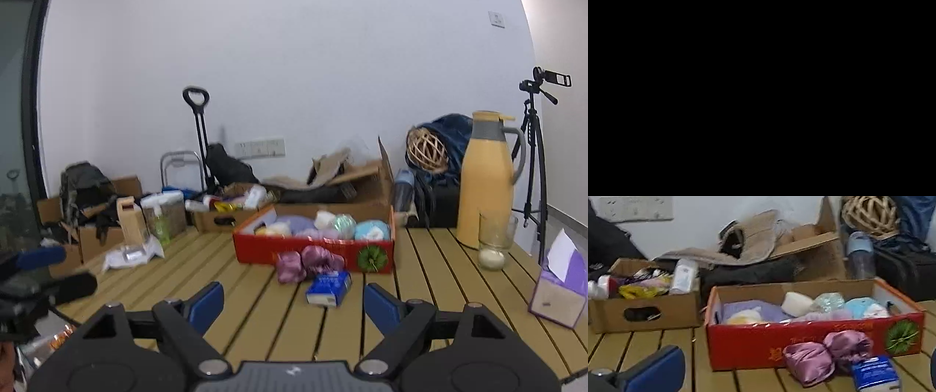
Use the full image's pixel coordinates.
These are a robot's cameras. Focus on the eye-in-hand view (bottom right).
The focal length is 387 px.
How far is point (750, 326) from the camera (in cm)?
52.8
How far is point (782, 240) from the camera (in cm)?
123.2
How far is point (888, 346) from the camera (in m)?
0.571
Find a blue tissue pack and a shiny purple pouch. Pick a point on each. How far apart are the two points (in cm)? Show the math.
Blue tissue pack: at (876, 377), depth ≈ 47.3 cm
Shiny purple pouch: at (824, 360), depth ≈ 49.9 cm
Difference in the image plane ≈ 6.8 cm
Depth difference = 49.9 − 47.3 = 2.6 cm
Total distance = √(difference in the image plane² + depth difference²) = √(6.8² + 2.6²) = 7.3 cm
